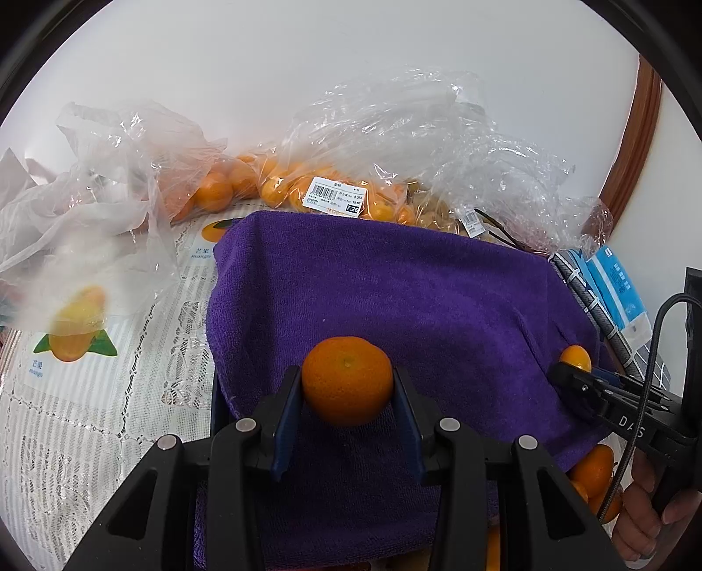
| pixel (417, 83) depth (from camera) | 24.9 centimeters |
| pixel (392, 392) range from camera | 10.8 centimeters |
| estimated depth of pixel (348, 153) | 27.1 centimeters |
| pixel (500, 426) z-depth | 14.2 centimeters |
